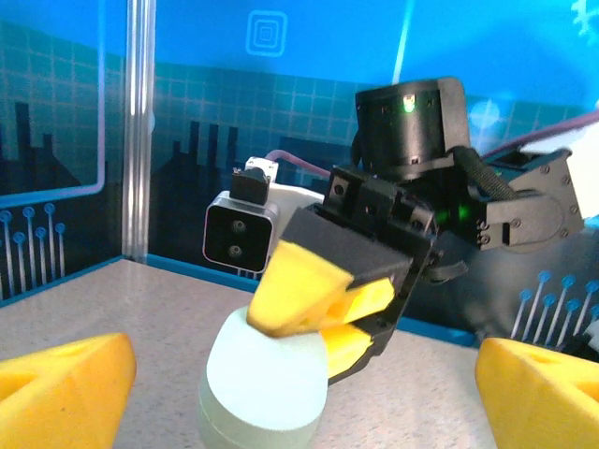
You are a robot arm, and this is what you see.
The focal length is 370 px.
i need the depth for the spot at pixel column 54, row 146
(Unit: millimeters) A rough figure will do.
607
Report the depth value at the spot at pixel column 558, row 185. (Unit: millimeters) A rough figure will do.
239
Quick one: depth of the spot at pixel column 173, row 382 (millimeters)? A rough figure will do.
433
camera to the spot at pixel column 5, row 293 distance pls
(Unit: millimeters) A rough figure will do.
572
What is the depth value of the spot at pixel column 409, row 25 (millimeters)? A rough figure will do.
599
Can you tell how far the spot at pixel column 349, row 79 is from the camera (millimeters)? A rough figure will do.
642
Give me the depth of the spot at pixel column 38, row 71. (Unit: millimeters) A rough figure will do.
559
